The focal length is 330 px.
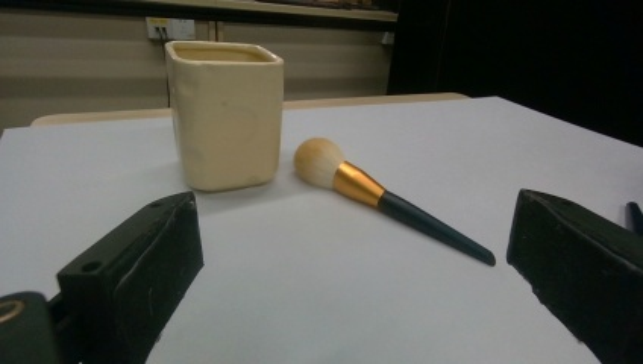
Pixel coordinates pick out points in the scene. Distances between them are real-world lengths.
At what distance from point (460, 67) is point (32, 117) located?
171.6cm

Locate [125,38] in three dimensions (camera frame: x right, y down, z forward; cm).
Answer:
(-74.6, -54.3, 123.6)

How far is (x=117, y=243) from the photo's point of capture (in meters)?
0.065

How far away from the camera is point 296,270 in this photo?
218mm

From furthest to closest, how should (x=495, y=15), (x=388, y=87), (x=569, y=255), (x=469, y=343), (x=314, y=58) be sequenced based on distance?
1. (x=314, y=58)
2. (x=388, y=87)
3. (x=495, y=15)
4. (x=469, y=343)
5. (x=569, y=255)

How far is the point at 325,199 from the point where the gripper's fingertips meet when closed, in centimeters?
18.0

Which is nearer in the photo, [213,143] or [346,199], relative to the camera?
[213,143]

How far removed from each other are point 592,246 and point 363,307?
150mm

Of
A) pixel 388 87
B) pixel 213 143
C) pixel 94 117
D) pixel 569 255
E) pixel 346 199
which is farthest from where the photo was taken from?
pixel 388 87

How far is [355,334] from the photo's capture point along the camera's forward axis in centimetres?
18.2

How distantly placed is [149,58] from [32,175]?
1229 mm

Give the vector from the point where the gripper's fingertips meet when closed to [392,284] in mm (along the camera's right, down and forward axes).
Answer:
(37, 60, 103)

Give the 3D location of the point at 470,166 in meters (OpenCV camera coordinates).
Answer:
(0.175, -0.019, 0.386)

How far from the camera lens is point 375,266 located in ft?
0.753

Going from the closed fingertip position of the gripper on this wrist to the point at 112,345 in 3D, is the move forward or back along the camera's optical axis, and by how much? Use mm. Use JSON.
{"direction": "back", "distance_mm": 54}

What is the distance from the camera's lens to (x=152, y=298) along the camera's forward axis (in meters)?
0.068

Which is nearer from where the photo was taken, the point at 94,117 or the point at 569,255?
the point at 569,255

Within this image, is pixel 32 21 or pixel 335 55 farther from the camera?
pixel 335 55

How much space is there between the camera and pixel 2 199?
247mm

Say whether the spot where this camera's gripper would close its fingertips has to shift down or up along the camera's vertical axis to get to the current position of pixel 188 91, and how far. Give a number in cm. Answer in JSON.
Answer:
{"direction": "up", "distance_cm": 7.0}

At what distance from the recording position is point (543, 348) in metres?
0.187

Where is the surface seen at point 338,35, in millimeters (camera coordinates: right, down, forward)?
(88, -763, 1712)

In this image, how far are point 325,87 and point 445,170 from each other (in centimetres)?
155.5

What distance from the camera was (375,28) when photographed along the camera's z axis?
1341 millimetres

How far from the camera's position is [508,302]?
8.40 inches

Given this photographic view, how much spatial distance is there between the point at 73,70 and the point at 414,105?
127.8 centimetres

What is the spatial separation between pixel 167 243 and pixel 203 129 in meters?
0.186
